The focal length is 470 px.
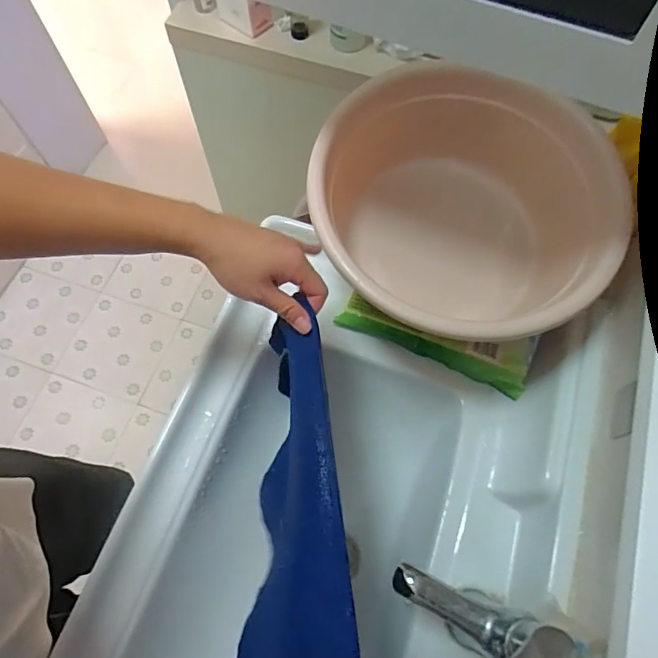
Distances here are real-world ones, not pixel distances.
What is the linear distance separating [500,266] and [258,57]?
54.9 cm

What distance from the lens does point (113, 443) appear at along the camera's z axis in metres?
1.35

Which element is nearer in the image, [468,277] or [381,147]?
[381,147]

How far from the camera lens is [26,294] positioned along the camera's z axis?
1503 millimetres

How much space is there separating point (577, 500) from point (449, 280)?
335mm

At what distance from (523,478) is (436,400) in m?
0.14

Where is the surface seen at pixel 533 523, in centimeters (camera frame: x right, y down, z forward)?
(23.3, 22.2, 53.7)

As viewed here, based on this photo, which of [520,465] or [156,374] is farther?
[156,374]

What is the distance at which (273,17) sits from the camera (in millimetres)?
792

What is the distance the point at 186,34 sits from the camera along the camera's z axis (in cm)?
80.4

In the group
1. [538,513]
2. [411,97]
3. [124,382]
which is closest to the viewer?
[538,513]

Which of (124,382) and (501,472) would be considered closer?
(501,472)

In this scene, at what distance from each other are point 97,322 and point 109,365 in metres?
0.15

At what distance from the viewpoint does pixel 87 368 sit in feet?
4.72

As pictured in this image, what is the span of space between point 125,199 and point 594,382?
1.785 feet

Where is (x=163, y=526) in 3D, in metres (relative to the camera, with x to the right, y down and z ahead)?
(-0.193, 0.231, 0.551)

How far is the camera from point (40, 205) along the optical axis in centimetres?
36.6

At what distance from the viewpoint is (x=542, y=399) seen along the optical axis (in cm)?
58.9

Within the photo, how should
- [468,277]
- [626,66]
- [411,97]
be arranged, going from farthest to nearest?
1. [468,277]
2. [411,97]
3. [626,66]

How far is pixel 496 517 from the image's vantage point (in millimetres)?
564

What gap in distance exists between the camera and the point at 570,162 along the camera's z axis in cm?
60.9

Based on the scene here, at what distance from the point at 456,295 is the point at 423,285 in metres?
0.05

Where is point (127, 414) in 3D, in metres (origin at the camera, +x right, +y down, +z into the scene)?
(-0.592, 0.253, 1.388)
